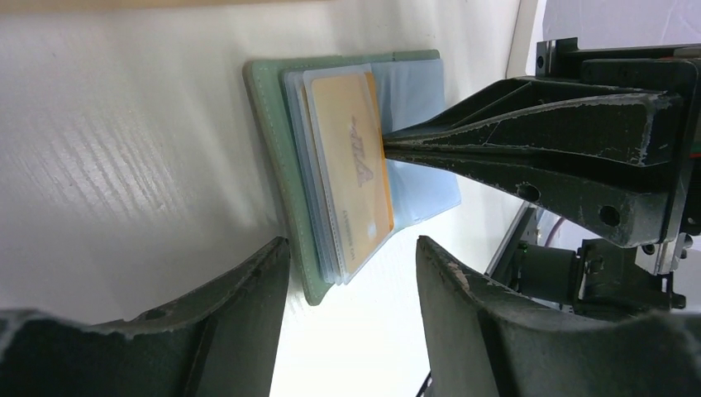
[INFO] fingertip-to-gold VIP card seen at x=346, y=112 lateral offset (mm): 2 to the left
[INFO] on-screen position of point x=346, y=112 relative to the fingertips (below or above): above
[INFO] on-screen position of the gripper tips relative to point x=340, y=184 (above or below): below
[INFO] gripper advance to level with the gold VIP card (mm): 51
